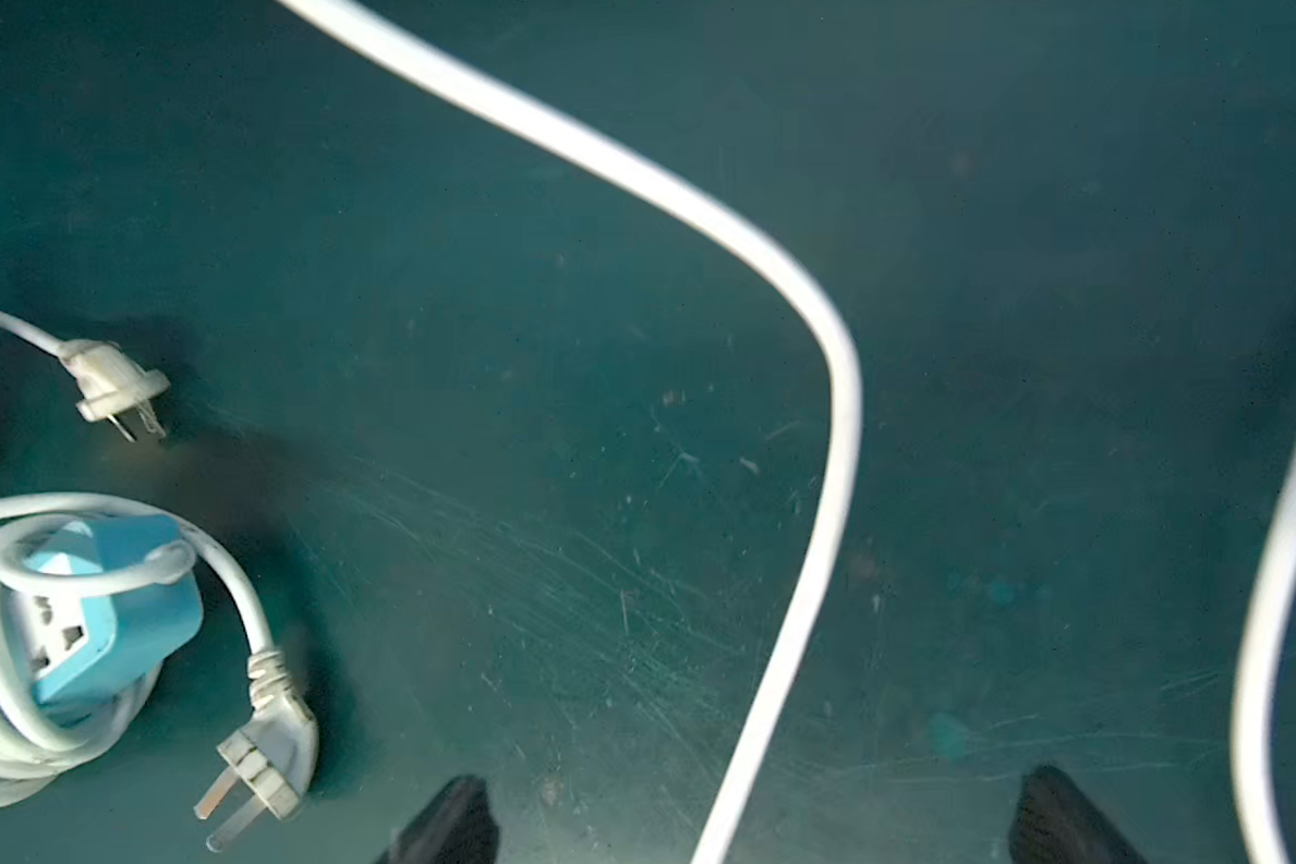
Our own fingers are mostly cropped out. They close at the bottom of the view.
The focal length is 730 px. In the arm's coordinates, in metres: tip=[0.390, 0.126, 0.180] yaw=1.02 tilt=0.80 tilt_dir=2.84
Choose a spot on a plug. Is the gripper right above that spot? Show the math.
Plug: at (269, 753)
Where the gripper would land: (861, 733)
Error right in the picture ~ -0.221 m
Error up in the picture ~ -0.011 m
Picture right, in the arm's axes = (cos(yaw), sin(yaw)) = (cos(1.02), sin(1.02)) = (0.523, 0.852)
Picture up, in the arm's axes = (-sin(yaw), cos(yaw)) = (-0.852, 0.523)
Move = error right * picture right + error up * picture up = -0.221 * (0.523, 0.852) + (-0.011) * (-0.852, 0.523) = (-0.106, -0.194) m
New position = tip + move = (0.390, 0.126) + (-0.106, -0.194) = (0.284, -0.068) m
Distance to move = sqrt((-0.106)**2 + (-0.194)**2) = 0.221 m
Lined up (within 0.02 m)? 0.221 >= 0.02, so no
